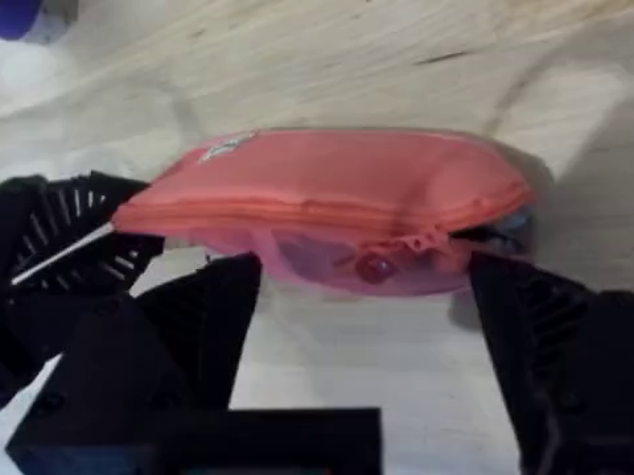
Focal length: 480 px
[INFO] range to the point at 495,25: 23.7 cm
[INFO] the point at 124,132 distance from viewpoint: 39.3 cm
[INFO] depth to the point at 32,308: 26.0 cm
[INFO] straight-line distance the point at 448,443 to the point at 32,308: 24.8 cm
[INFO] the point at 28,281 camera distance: 26.5 cm
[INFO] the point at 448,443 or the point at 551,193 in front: the point at 551,193
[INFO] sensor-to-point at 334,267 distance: 22.8 cm
